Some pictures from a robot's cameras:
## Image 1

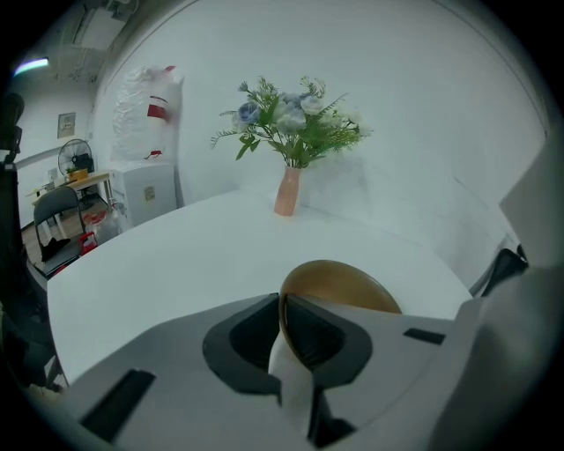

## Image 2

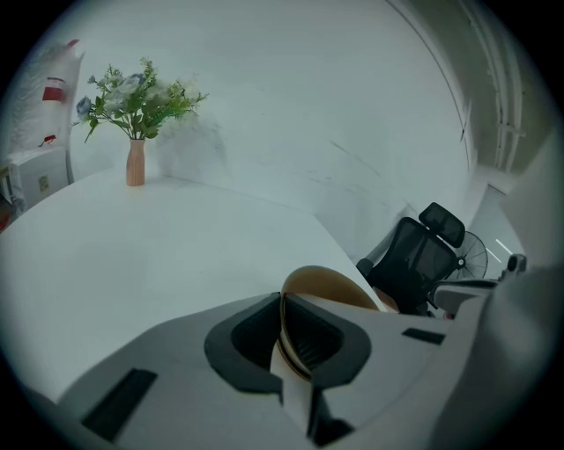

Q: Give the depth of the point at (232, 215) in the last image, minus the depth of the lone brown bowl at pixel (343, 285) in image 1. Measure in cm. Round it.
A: 20 cm
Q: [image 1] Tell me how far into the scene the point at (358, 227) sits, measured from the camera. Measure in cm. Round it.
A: 40 cm
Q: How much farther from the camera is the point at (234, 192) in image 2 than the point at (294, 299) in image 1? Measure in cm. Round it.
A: 37 cm
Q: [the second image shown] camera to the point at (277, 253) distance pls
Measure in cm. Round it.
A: 28 cm
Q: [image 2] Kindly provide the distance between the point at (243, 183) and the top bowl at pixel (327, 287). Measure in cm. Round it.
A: 44 cm
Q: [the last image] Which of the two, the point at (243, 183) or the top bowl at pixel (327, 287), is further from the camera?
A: the point at (243, 183)
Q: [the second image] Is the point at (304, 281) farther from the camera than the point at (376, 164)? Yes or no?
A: no
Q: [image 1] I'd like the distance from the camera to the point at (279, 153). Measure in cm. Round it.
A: 44 cm
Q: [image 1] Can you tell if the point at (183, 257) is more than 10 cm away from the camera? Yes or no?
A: yes
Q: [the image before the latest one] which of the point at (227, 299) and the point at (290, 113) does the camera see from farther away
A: the point at (290, 113)
